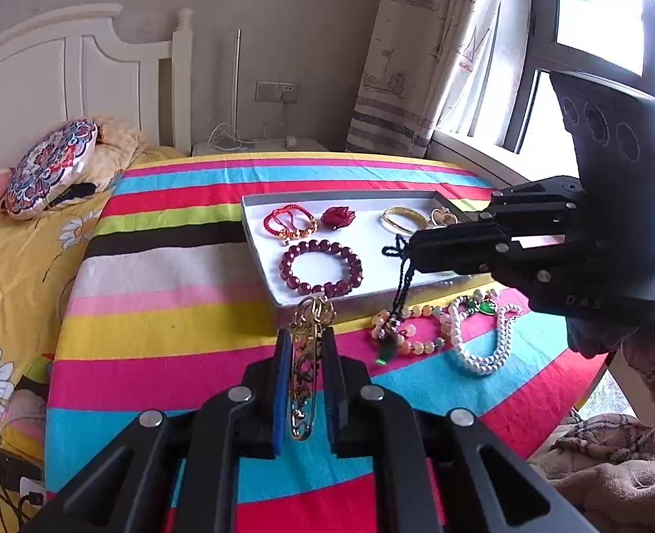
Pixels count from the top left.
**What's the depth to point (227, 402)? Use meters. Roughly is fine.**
Estimated at 0.07 meters.

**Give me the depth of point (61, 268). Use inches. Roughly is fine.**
16 inches, roughly.

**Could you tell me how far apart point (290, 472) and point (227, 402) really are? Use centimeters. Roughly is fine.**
About 10 centimeters apart.

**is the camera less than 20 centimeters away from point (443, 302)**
No.

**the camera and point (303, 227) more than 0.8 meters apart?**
No.

